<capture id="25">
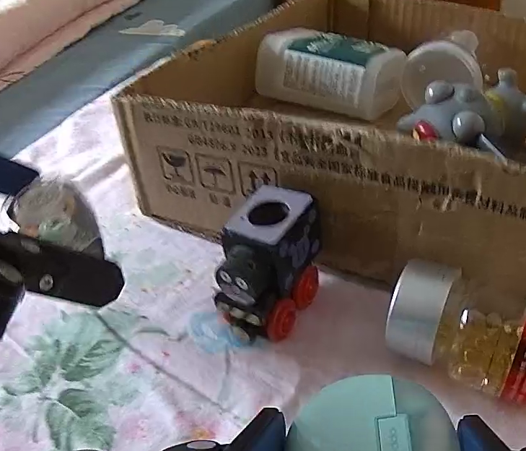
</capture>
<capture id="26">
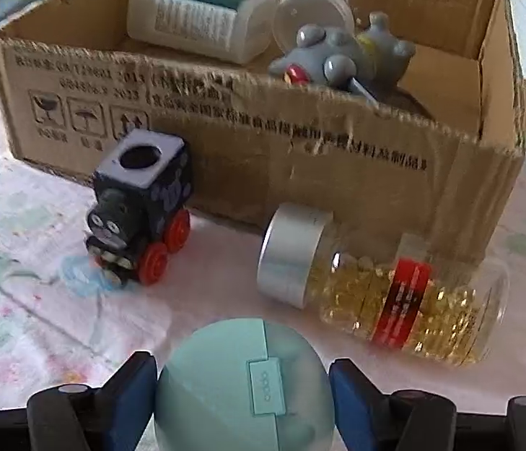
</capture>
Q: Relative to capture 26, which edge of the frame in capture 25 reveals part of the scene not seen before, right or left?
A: Left
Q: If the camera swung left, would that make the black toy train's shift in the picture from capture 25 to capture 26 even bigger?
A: No
